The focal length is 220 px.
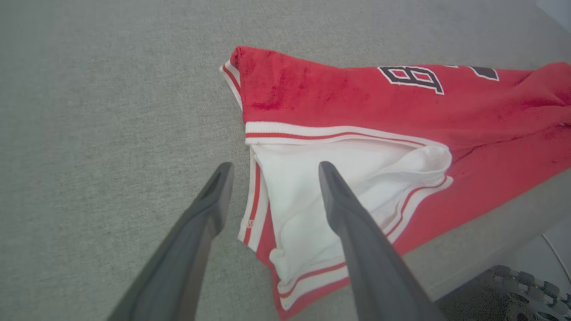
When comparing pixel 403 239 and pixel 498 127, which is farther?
pixel 498 127

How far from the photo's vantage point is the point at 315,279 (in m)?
0.148

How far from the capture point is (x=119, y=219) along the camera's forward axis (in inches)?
5.73

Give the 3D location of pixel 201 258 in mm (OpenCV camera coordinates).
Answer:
(-26, 34, 69)

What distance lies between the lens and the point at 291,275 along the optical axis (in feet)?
0.472

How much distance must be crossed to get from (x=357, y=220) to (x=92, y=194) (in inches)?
6.95

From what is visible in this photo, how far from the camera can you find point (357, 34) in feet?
0.818

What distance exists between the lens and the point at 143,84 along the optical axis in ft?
0.613

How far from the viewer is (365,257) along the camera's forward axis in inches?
2.48

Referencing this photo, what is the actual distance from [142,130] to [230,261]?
12.1 cm

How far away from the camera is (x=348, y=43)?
240mm

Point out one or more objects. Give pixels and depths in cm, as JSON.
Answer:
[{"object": "white sleeve", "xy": [297, 184], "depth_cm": 15.8}]

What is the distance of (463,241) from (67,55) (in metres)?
0.405

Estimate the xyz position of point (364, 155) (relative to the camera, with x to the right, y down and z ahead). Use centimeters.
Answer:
(6.6, 0.2, 18.0)

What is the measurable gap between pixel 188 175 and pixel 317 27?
210 mm

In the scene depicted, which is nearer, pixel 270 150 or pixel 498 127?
pixel 270 150

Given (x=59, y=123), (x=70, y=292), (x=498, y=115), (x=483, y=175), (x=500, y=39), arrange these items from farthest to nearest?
(x=500, y=39), (x=498, y=115), (x=483, y=175), (x=59, y=123), (x=70, y=292)

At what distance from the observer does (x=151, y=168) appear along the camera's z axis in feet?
0.525
